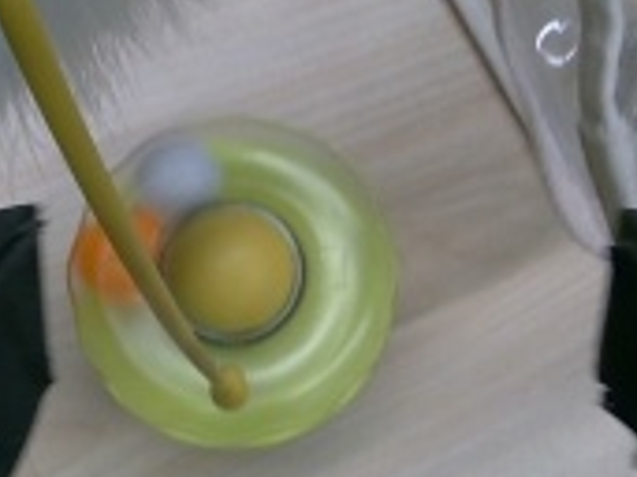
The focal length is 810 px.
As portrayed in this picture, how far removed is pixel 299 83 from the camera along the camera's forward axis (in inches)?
10.77

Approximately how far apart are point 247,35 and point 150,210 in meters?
0.09

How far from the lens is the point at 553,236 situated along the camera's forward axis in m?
0.28

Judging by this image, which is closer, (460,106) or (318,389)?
(318,389)

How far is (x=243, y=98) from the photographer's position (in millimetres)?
270

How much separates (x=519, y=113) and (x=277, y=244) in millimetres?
121

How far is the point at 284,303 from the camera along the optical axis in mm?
203

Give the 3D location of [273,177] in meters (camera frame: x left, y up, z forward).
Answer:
(0.012, 0.016, 0.212)

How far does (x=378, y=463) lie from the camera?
0.26m

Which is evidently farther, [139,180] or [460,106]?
[460,106]

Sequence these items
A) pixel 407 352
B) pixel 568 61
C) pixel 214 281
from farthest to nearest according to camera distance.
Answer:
pixel 568 61, pixel 407 352, pixel 214 281

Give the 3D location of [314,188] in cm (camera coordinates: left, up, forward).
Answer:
(0.1, 1.3, 21.3)

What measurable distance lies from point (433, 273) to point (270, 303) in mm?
86

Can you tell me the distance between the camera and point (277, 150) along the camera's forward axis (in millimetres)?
215

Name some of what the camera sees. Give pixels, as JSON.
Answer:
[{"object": "yellow ring toy", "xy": [236, 281]}]

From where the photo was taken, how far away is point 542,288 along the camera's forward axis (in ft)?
0.91

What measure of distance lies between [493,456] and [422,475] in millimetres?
24

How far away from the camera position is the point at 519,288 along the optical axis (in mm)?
275
